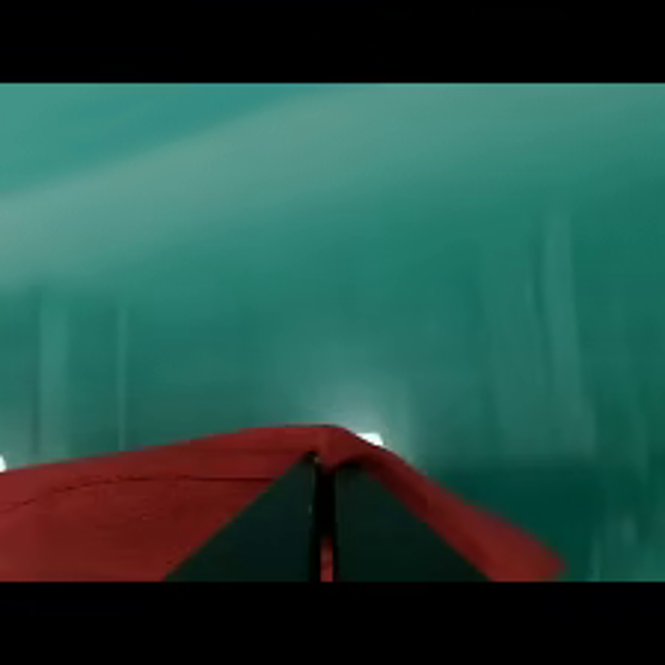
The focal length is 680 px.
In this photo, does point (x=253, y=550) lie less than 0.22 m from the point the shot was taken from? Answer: Yes
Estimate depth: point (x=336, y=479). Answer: ~0.146 m
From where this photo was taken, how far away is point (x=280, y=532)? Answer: ~0.120 m
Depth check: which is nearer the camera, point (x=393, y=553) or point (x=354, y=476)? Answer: Point (x=393, y=553)
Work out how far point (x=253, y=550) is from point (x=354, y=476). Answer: ~0.041 m
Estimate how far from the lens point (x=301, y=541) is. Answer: ~0.121 m
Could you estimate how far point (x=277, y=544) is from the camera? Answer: ~0.115 m
